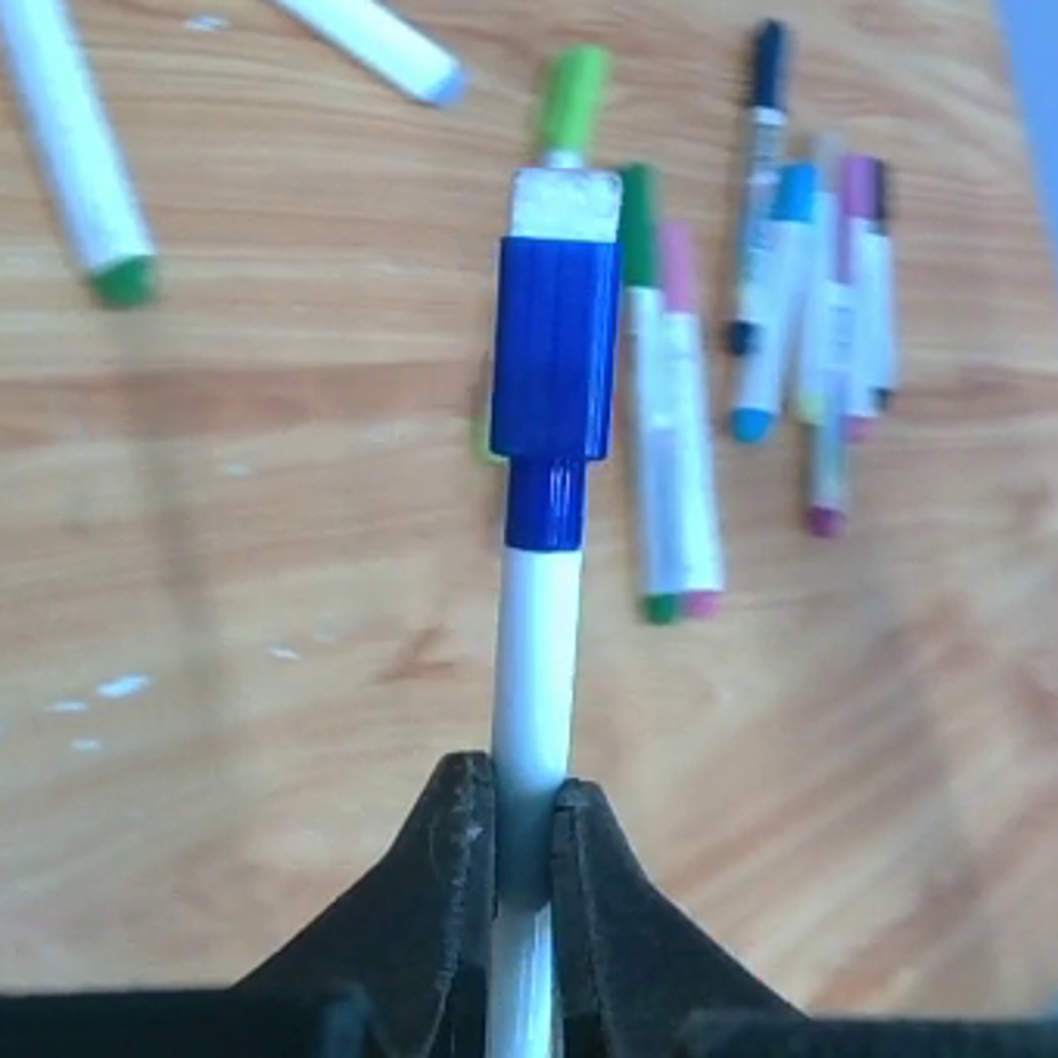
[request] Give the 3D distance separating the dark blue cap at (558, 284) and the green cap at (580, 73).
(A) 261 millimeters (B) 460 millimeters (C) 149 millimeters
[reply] A
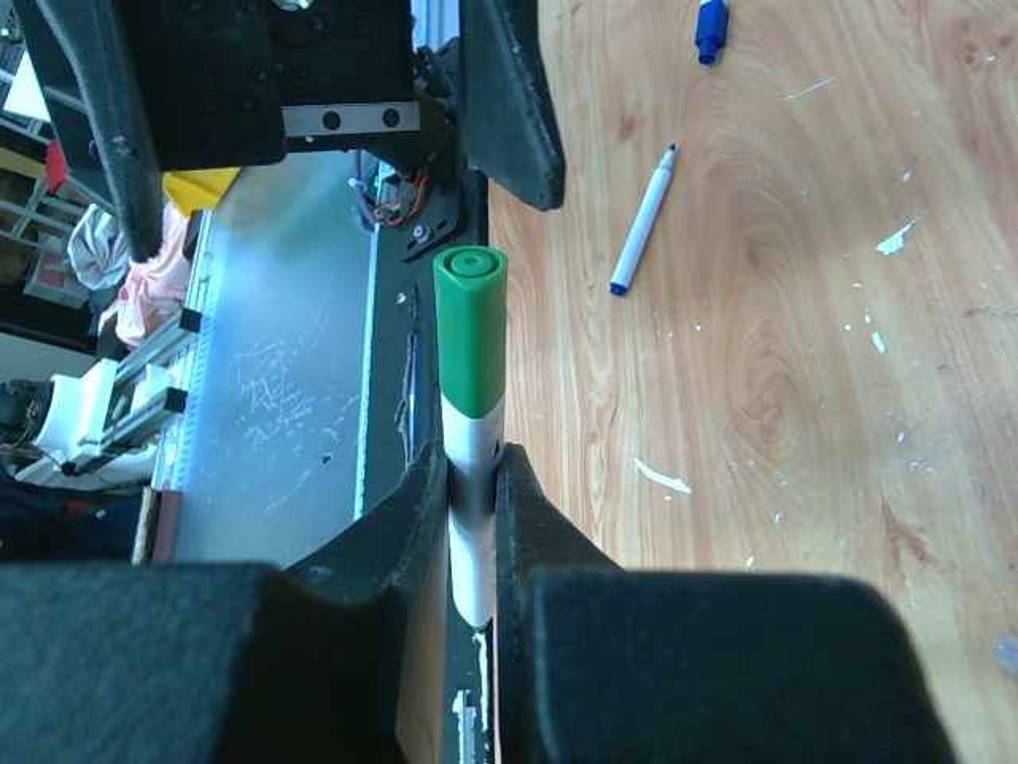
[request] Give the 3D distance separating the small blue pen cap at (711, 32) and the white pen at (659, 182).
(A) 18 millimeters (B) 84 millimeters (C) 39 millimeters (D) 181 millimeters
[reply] B
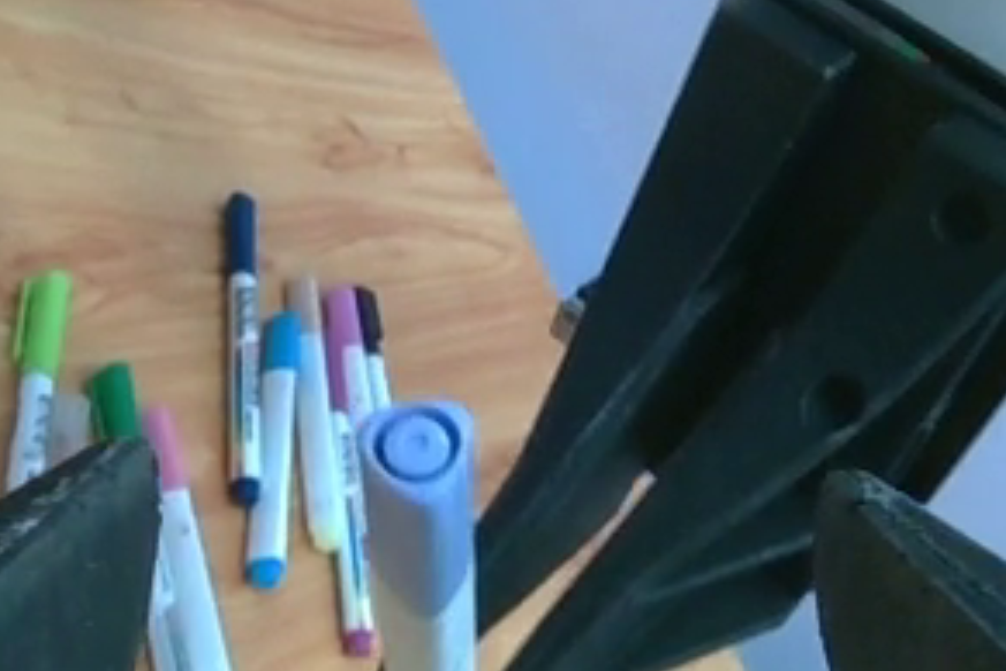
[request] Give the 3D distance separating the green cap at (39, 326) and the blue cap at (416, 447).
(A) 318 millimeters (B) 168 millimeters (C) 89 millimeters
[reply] A
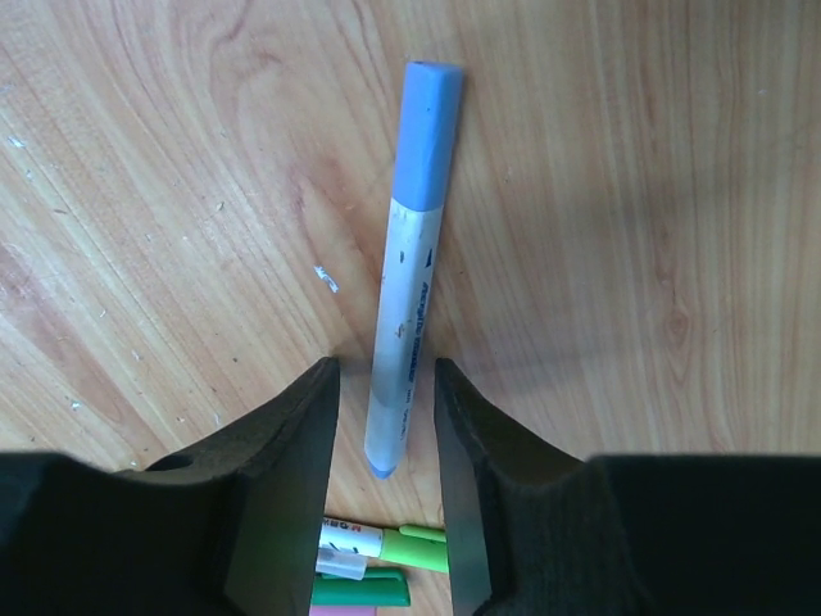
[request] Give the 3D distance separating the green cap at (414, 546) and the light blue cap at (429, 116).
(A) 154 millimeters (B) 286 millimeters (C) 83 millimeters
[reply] A
